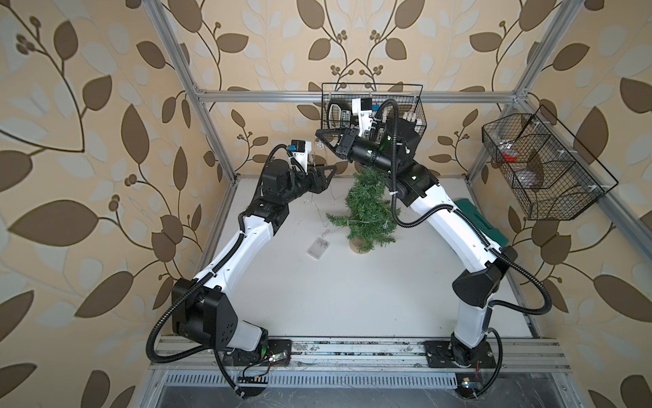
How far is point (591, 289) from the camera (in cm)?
67.2
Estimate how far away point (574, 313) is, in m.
0.733
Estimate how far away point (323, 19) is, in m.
0.769
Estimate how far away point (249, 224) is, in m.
0.541
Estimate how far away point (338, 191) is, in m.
0.873
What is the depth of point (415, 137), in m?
0.479
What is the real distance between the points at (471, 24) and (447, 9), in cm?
9.2
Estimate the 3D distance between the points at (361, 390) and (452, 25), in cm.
111.9
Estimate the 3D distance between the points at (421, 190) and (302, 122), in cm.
67.9
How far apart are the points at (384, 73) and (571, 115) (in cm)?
57.8
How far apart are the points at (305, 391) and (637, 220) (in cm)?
92.0
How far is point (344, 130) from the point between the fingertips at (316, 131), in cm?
7.4
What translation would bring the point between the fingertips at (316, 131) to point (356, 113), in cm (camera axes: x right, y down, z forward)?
9.2, -3.2, -3.3
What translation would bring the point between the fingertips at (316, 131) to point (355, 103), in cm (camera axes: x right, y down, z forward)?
9.0, -5.4, -3.3
